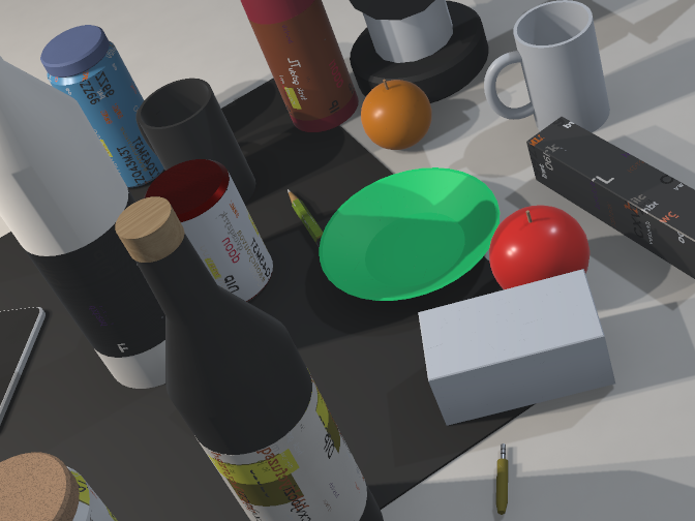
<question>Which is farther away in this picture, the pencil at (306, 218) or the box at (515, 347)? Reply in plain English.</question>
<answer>Of the pair the pencil at (306, 218) and the box at (515, 347), the one farther out is the pencil.</answer>
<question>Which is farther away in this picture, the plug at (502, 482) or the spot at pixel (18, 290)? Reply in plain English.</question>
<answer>Of the pair the plug at (502, 482) and the spot at pixel (18, 290), the one farther out is the spot at pixel (18, 290).</answer>
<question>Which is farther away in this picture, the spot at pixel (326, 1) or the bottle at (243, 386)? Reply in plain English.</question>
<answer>Of the pair the spot at pixel (326, 1) and the bottle at (243, 386), the one farther out is the spot at pixel (326, 1).</answer>
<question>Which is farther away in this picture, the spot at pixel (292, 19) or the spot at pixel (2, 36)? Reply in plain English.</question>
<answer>Of the pair the spot at pixel (292, 19) and the spot at pixel (2, 36), the one farther out is the spot at pixel (2, 36).</answer>
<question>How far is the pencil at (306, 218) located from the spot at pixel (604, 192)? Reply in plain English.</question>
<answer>The vector from the pencil at (306, 218) to the spot at pixel (604, 192) has a length of 26.6 cm.</answer>
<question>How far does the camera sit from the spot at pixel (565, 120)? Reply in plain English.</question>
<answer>The photo places the spot at pixel (565, 120) at a depth of 93.5 cm.</answer>
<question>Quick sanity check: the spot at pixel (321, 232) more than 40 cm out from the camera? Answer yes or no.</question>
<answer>yes</answer>
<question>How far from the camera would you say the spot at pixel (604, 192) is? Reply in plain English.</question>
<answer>By my estimate, the spot at pixel (604, 192) is 87.1 cm from the camera.</answer>
